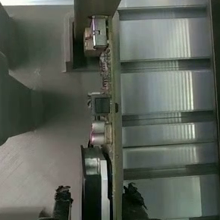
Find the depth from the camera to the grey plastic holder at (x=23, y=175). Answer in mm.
Relative to the camera, the grey plastic holder at (x=23, y=175) sits at a depth of 209 millimetres.

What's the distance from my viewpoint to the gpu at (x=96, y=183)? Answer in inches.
Measured from the camera, the gpu at (x=96, y=183) is 5.5 inches away.

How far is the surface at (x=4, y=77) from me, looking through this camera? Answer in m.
The distance between the lens and the surface at (x=4, y=77) is 0.082 metres.

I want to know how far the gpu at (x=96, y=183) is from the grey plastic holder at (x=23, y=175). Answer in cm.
The actual distance between the gpu at (x=96, y=183) and the grey plastic holder at (x=23, y=175) is close to 9.1 centimetres.

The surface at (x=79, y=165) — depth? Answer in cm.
The distance between the lens and the surface at (x=79, y=165) is 21.5 centimetres.

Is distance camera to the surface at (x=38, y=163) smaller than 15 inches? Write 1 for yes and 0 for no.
1

